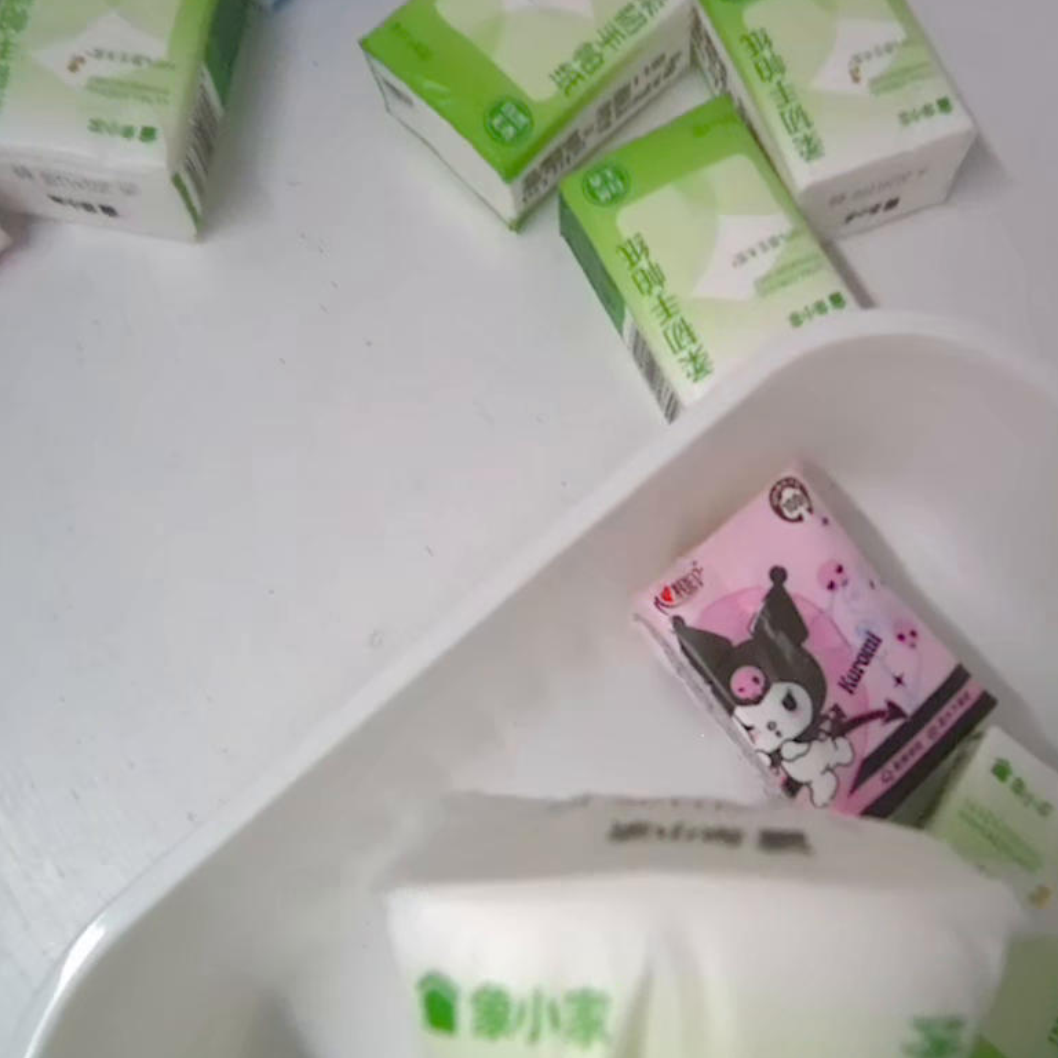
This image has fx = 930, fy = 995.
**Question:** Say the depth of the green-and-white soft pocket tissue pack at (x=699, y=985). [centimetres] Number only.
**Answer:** 6.7

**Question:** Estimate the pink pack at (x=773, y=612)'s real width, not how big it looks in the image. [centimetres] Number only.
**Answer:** 4.8

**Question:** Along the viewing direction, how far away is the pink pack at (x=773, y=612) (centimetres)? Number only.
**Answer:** 20.8

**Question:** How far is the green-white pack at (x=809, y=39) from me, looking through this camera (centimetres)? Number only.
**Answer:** 25.1

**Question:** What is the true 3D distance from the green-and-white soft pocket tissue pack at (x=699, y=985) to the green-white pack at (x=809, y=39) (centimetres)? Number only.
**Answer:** 25.9

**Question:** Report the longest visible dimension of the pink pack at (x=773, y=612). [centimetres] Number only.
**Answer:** 7.0

